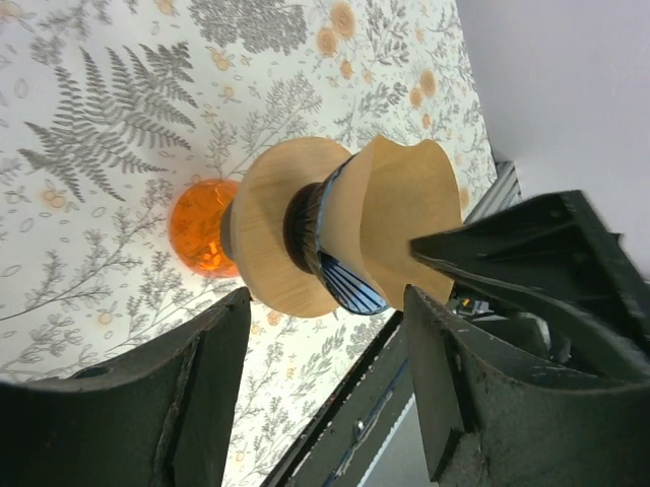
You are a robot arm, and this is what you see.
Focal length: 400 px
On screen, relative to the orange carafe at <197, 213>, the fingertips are lower.
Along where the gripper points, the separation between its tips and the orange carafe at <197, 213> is 16.7 cm.
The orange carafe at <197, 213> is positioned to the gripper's left.
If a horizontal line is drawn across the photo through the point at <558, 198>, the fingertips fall below it.
